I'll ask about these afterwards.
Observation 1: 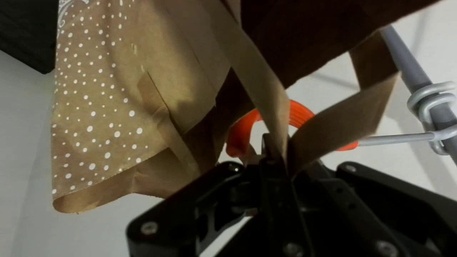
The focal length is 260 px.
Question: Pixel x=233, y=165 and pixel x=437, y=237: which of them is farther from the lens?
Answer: pixel x=233, y=165

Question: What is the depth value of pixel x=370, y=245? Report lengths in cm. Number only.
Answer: 7.0

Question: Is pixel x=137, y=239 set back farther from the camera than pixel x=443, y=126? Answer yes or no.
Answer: no

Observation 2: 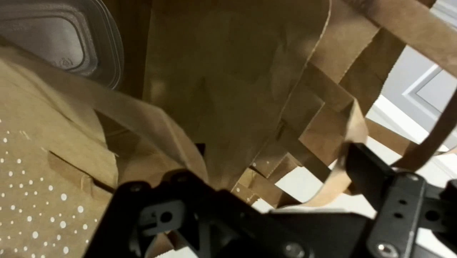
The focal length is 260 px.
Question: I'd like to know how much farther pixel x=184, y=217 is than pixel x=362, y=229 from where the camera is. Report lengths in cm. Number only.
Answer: 3.1

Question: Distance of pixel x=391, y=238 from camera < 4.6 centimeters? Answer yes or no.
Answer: no

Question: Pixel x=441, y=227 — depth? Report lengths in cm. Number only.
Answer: 11.4

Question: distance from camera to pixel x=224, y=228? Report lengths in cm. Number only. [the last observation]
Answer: 8.4

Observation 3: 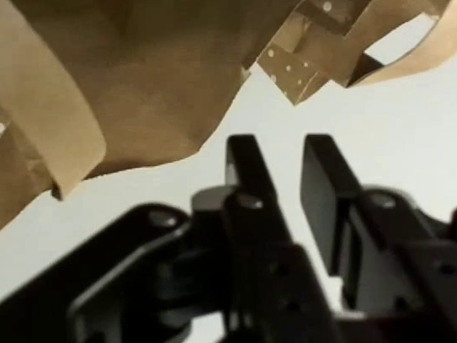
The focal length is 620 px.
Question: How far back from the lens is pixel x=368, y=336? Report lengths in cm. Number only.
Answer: 9.6

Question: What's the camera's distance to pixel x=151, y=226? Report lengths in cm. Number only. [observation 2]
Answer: 11.2

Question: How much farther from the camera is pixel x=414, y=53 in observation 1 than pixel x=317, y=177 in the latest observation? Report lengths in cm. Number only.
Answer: 35.7

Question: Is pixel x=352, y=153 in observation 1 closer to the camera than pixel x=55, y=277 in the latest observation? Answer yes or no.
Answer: no

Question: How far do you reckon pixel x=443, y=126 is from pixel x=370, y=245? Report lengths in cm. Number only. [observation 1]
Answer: 34.1

